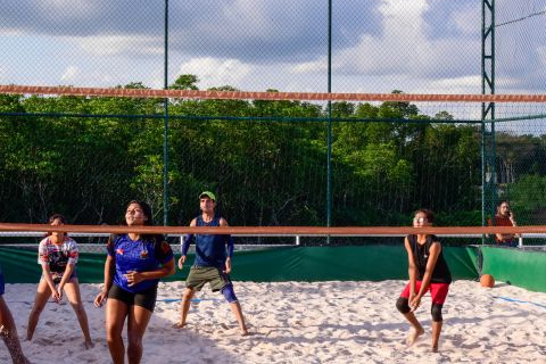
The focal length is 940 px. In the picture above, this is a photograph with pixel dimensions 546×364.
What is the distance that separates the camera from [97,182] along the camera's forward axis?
1474cm

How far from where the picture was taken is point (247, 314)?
10028 millimetres

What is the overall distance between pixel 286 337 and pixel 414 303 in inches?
51.8

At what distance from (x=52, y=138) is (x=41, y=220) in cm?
132

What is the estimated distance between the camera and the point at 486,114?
13.8m

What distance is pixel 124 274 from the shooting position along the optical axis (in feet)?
20.5

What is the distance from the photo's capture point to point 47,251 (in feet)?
26.3

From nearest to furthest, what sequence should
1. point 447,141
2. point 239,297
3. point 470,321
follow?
point 470,321
point 239,297
point 447,141

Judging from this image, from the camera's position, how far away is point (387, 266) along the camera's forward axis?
44.9 feet

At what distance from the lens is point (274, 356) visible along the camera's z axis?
747 cm

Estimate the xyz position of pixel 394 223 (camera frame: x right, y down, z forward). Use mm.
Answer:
(1966, 674, 15365)

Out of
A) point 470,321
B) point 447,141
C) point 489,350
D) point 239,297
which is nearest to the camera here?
point 489,350

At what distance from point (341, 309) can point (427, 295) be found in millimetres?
1711

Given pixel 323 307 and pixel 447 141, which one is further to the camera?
pixel 447 141

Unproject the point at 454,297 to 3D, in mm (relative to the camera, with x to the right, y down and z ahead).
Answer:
(2252, 1435, 11784)

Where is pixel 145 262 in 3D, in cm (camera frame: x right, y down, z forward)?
(-85, 54, 624)

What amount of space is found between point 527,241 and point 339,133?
15.0 feet

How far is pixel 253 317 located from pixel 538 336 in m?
2.83

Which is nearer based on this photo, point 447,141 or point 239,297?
point 239,297

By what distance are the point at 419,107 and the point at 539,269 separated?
3.61m

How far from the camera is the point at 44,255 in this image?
799 cm

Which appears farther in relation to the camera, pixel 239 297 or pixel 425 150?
pixel 425 150

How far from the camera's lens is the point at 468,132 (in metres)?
14.1
